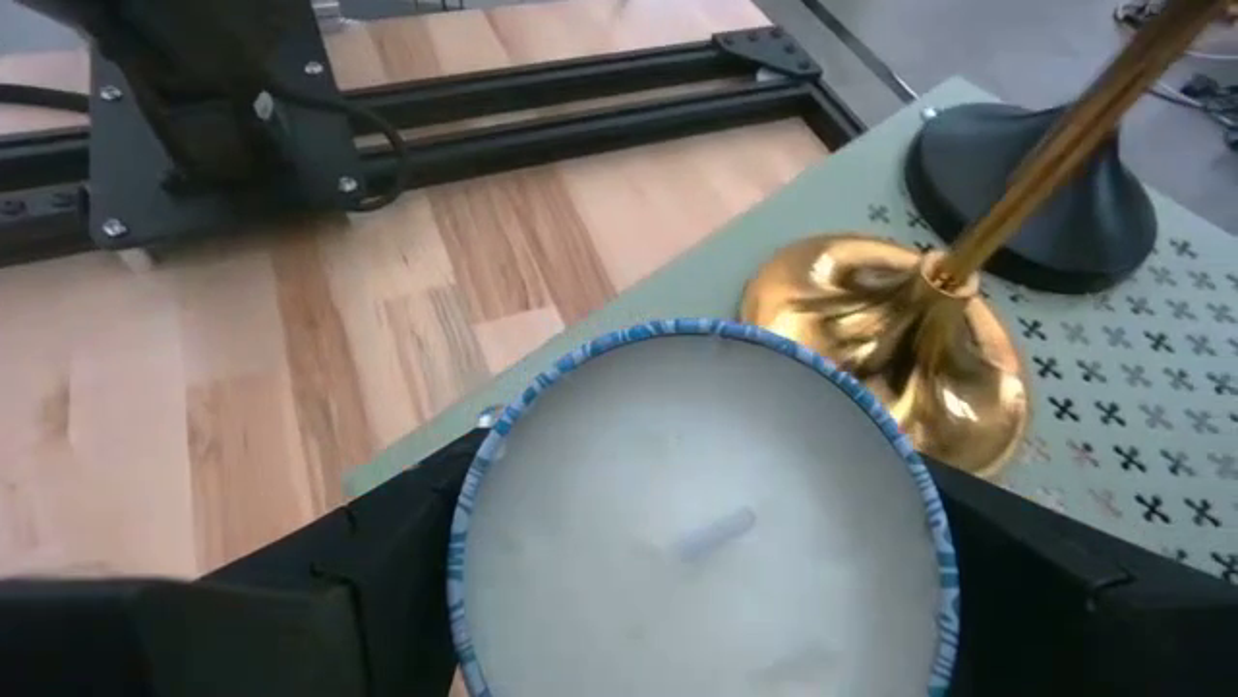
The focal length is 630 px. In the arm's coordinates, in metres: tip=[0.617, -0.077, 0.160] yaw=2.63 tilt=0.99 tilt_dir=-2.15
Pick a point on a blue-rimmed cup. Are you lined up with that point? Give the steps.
Blue-rimmed cup: pixel (707, 512)
Going straight down, the gripper lands at: (680, 456)
Gap right in the image ≈ -0.002 m
Gap up in the image ≈ -0.019 m
Image right, in the arm's axes = (cos(yaw), sin(yaw)) = (cos(2.63), sin(2.63)) = (-0.872, 0.490)
Image up, in the arm's axes = (-sin(yaw), cos(yaw)) = (-0.490, -0.872)
Move = gap right × image right + gap up × image up = -0.002 × (-0.872, 0.490) + (-0.019) × (-0.490, -0.872) = (0.011, 0.016) m
Goal = tip + move = (0.617, -0.077) + (0.011, 0.016) = (0.628, -0.061) m
Length of the move = √(0.011² + 0.016²) = 0.019 m
Lined up (within 0.02 m)? 0.019 < 0.02, so yes
